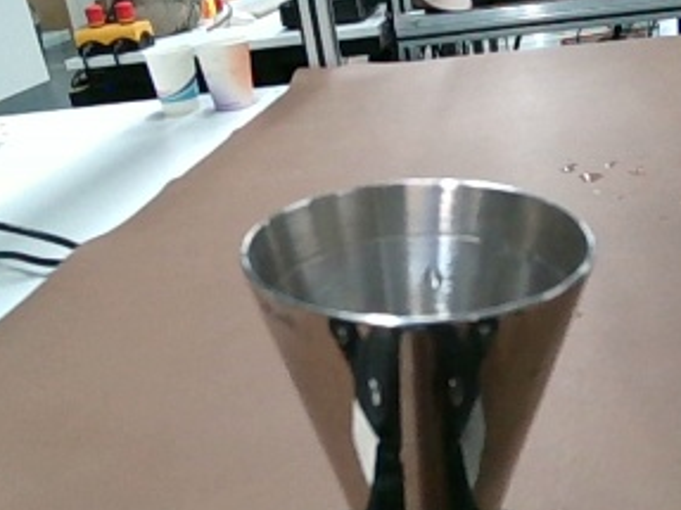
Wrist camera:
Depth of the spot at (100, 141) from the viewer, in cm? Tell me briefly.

Relative to the camera, the spot at (100, 141) sits at a depth of 120.2 centimetres.

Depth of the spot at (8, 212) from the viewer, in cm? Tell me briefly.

Relative to the camera, the spot at (8, 212) sits at a depth of 93.9 centimetres.

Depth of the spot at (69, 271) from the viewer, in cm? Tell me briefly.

Relative to the camera, the spot at (69, 271) sits at a depth of 70.8 centimetres.

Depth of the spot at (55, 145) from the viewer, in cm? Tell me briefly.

Relative to the camera, the spot at (55, 145) sits at a depth of 121.2 centimetres.

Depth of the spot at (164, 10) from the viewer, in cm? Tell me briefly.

Relative to the camera, the spot at (164, 10) sits at a depth of 218.2 centimetres.

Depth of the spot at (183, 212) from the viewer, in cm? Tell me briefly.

Relative to the camera, the spot at (183, 212) sits at a depth of 80.8 centimetres.

